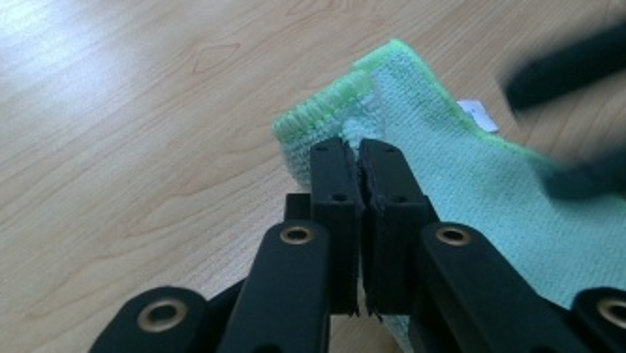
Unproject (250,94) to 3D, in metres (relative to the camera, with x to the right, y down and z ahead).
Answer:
(-0.030, -0.040, 0.203)

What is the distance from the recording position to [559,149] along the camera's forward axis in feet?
0.618

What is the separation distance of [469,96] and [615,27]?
7.6cm

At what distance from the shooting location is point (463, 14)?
0.248 m

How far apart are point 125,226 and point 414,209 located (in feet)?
0.427

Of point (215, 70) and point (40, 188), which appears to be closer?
point (40, 188)

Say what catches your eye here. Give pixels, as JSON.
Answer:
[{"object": "small white tag", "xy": [480, 117]}]

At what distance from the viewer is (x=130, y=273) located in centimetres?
15.0

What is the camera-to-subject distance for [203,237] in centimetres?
15.9

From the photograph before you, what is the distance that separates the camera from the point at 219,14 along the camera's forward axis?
0.241 metres

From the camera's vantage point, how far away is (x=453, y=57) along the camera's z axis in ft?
0.735

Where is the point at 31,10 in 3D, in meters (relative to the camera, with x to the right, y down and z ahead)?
(-0.161, -0.095, 0.237)

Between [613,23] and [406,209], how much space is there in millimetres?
125

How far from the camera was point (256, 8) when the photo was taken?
0.801 feet

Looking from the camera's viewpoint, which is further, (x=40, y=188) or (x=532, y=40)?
(x=532, y=40)

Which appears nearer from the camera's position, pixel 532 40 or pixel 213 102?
pixel 213 102

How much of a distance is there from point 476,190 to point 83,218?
148 mm

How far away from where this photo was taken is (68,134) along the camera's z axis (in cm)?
18.6
